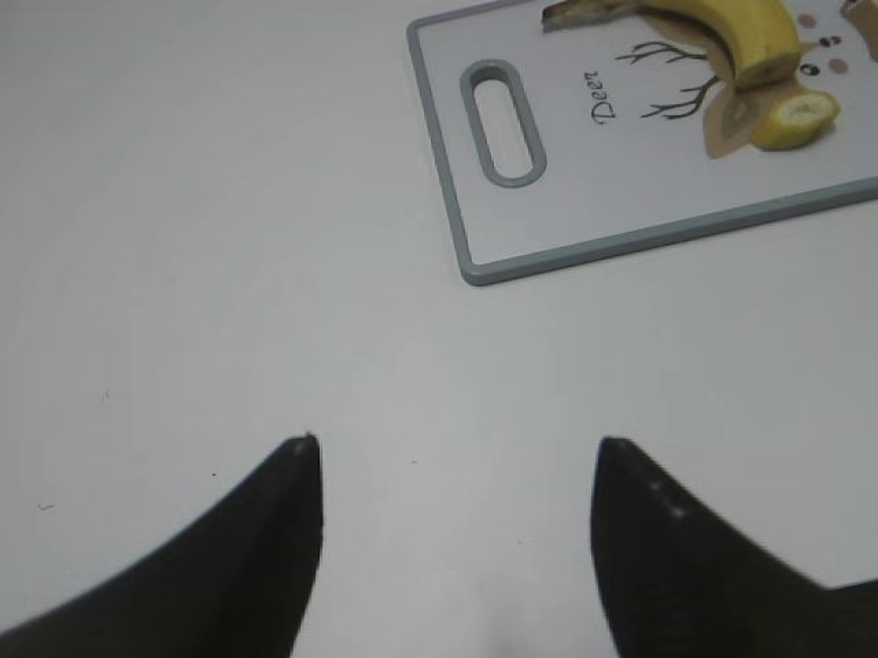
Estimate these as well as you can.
> Align with the banana seen at column 805, row 115: left or right?
Right.
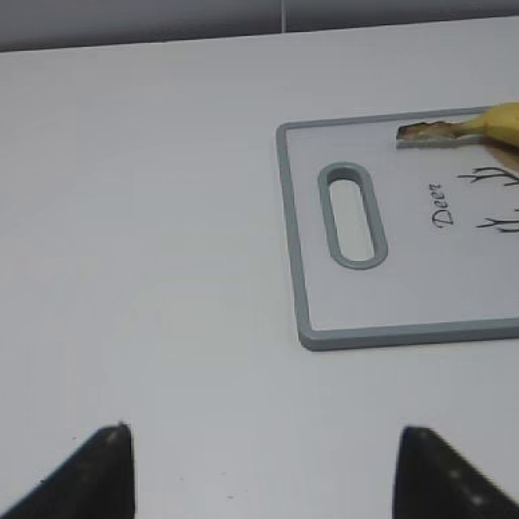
> Align with the board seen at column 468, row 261: left or right?
Right.
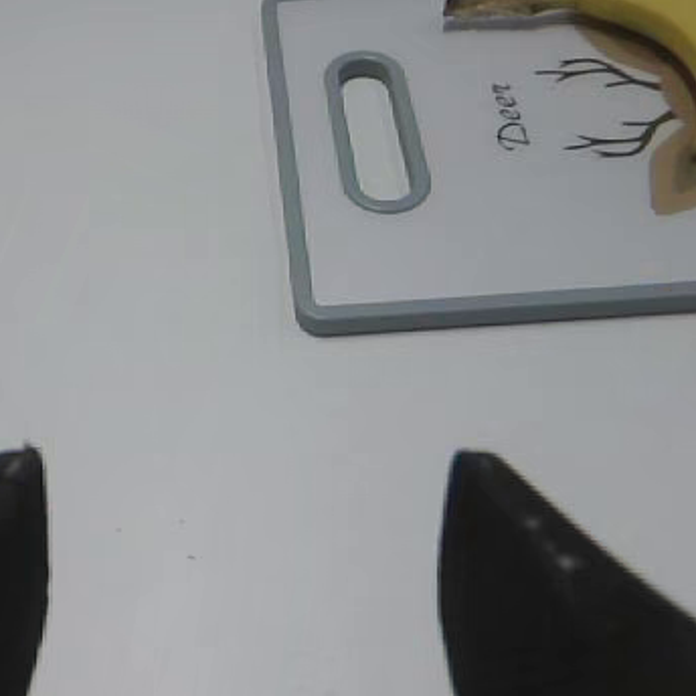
> Align with the banana seen at column 670, row 7: left or right?
Right.
